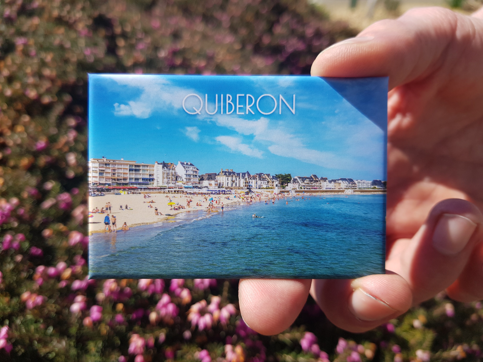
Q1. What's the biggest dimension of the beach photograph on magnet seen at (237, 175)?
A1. 78 mm

